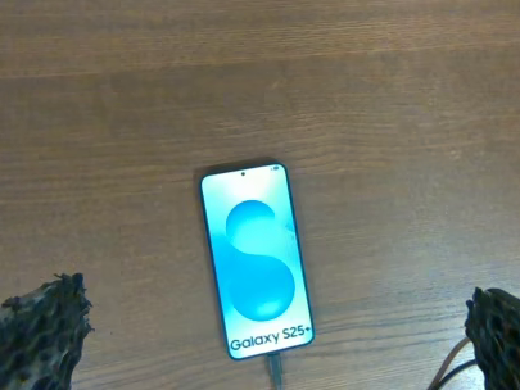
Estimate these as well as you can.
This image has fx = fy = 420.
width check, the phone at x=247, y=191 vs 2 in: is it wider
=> Yes
